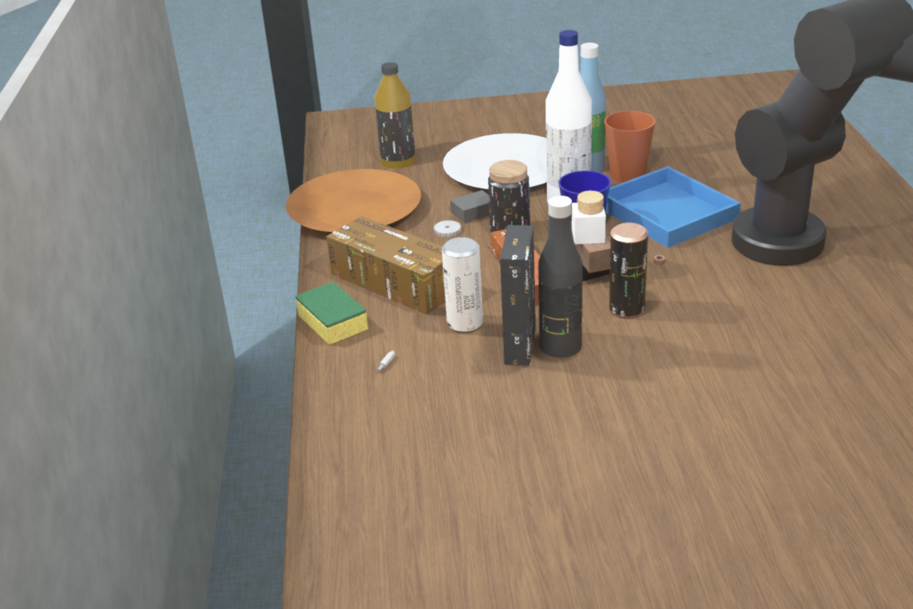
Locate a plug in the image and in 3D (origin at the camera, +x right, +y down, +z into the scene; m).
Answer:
(386, 361), at (-0.097, 0.079, 1.579)

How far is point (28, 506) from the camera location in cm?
117.8

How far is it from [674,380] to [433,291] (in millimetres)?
386

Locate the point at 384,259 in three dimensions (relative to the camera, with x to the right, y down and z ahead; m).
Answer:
(-0.109, -0.067, 1.696)

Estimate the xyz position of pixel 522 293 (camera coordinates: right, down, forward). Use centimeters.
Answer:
(8.8, -1.5, 150.3)

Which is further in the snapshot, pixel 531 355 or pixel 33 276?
pixel 531 355

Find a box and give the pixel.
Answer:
(389, 263)

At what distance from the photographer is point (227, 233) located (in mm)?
3248

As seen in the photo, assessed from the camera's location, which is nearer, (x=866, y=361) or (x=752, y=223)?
(x=866, y=361)

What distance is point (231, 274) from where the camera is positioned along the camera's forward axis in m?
3.050

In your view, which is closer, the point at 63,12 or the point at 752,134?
the point at 63,12

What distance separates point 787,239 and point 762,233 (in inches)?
1.61

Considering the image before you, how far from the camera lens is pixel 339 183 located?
80.70 inches

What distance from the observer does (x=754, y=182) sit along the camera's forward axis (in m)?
1.988

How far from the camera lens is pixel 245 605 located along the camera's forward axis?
205.3cm

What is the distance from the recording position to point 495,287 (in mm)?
1743

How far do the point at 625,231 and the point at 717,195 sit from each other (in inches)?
14.65

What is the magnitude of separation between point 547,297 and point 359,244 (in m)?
0.351

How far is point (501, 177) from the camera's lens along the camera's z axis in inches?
70.76
